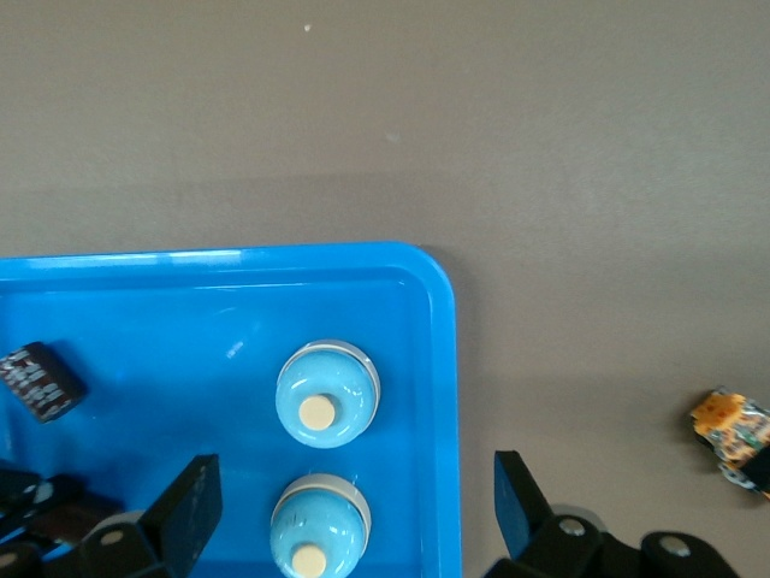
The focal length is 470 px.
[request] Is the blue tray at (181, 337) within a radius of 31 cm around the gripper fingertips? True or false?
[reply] True.
